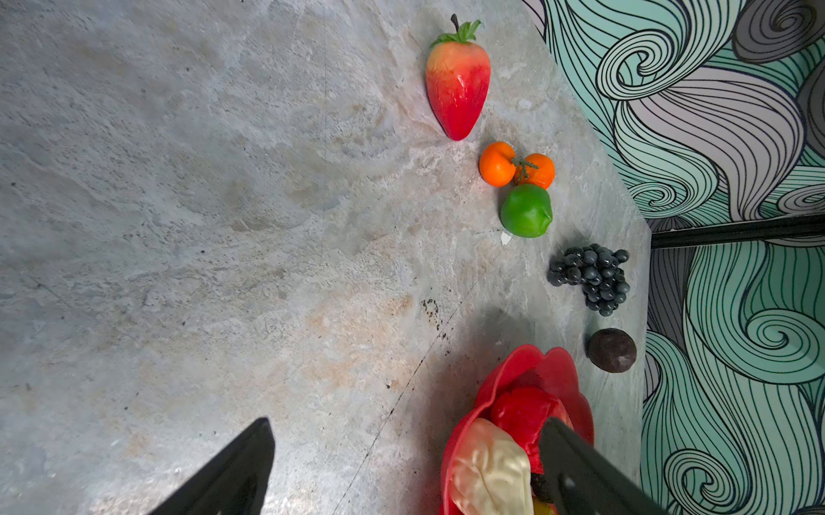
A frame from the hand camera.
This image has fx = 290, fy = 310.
Someone says the strawberry at column 459, row 59 is farther from the camera than the dark wrinkled fruit at column 611, row 346. Are they right?
no
Taking x to grow rightward, would the offset dx = x_object - x_centre for the dark wrinkled fruit at column 611, row 346 be positive or negative?
positive
A shout from the camera bounces off each object. Which of the strawberry at column 459, row 59 or the dark wrinkled fruit at column 611, row 346 sends its echo back quicker?
the strawberry
Relative to the green lime, does the gripper go toward or away from it when sliding slightly left in the camera's view?
away from
Quick one, camera's view: which side of the strawberry at column 459, row 59 is closer to the gripper, left or right?
left
As seen from the camera, a string stretched from the green lime to the gripper would run in which direction, right or left?
left
